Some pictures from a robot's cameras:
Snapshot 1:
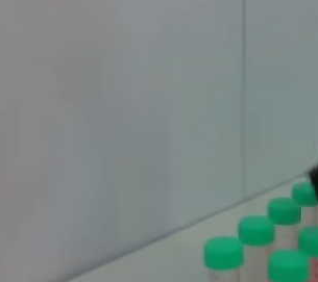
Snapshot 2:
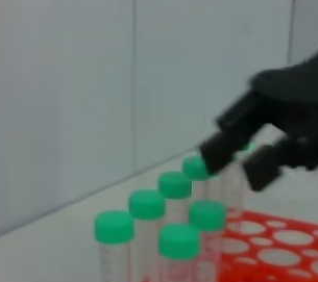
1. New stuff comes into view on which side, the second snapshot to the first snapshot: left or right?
left
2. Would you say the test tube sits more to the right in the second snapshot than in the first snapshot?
no
